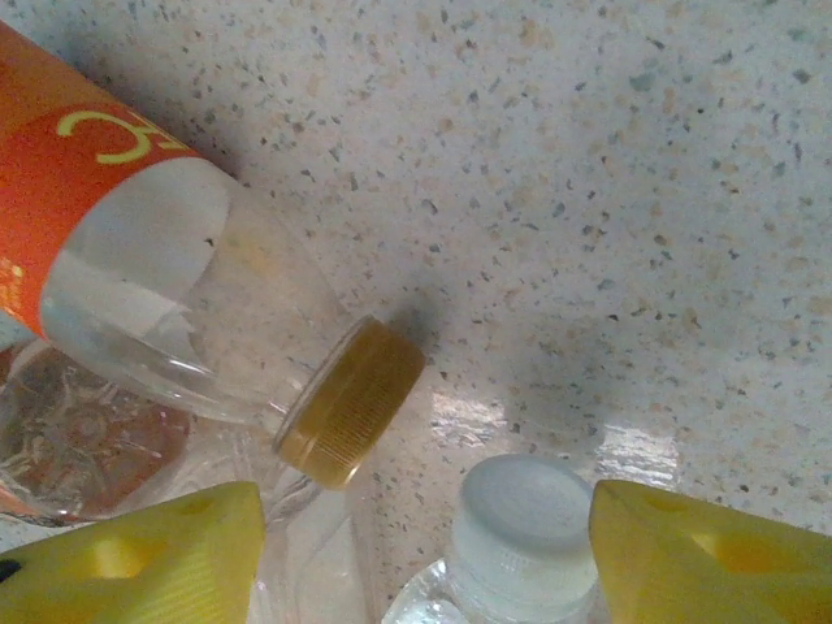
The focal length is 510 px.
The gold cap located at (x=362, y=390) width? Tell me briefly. About 1.7 cm, judging by the image.
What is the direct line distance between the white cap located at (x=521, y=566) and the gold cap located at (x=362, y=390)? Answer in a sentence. I'd say 4.7 cm.
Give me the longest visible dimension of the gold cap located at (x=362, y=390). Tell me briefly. Maybe 3.7 cm.
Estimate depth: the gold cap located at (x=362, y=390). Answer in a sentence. The gold cap located at (x=362, y=390) sits about 10.8 cm away.
